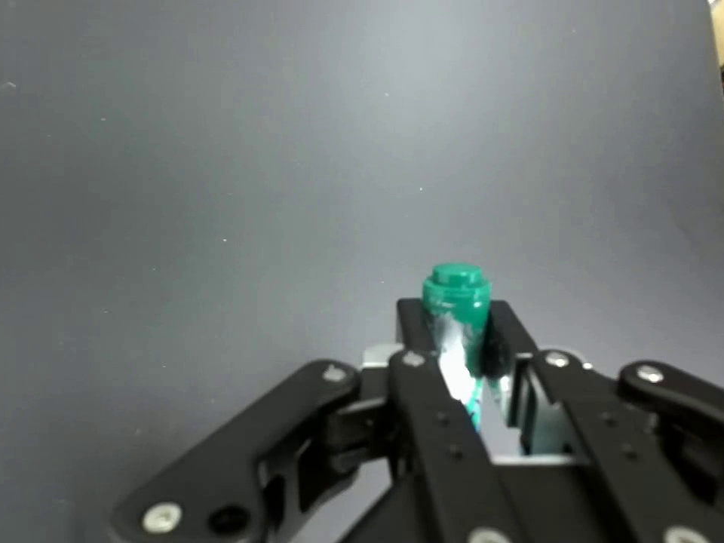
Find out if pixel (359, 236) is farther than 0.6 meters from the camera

No.

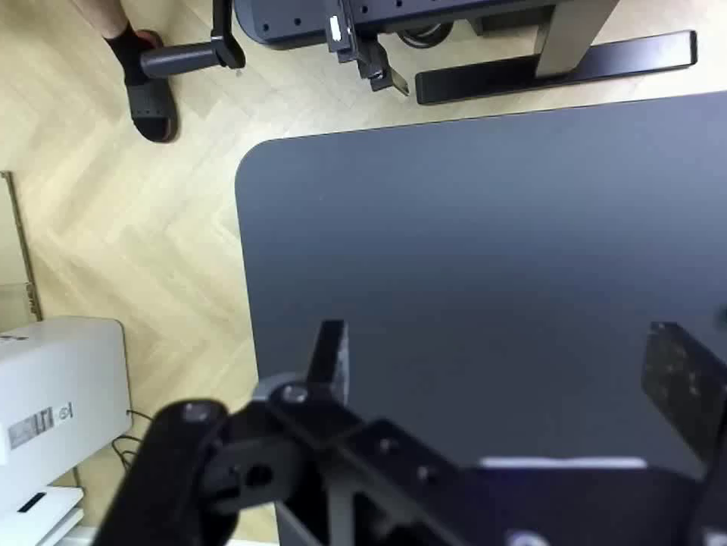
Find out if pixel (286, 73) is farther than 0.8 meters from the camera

Yes.

